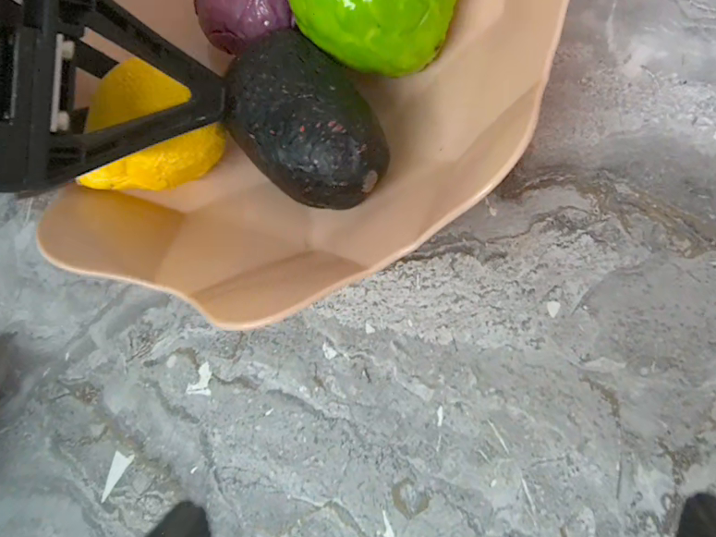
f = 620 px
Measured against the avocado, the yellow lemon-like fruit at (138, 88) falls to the left in the image.
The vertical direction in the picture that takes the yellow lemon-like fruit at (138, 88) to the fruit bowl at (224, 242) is down.
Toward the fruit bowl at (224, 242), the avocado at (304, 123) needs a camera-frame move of 36 mm left, 44 mm down and 15 mm forward.
